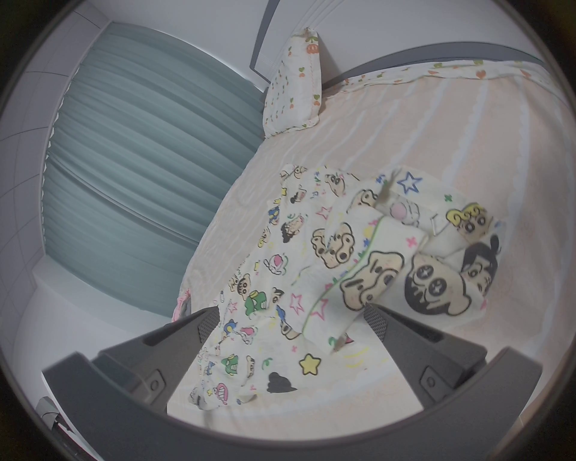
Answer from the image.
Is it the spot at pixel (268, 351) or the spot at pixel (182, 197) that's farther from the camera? Probably the spot at pixel (182, 197).
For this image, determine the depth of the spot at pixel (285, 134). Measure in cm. About 69.4 cm from the camera.
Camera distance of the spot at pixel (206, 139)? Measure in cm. About 121.4 cm from the camera.
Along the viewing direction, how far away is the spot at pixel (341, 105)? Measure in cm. Close to 37.7 cm.
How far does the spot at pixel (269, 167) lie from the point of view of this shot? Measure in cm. Somewhere near 61.0 cm.
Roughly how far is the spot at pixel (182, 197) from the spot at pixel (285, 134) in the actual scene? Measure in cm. roughly 125.1 cm
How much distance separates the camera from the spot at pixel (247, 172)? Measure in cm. Maybe 97.5 cm.
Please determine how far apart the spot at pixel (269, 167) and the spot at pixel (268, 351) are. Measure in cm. Looks like 60.6 cm.
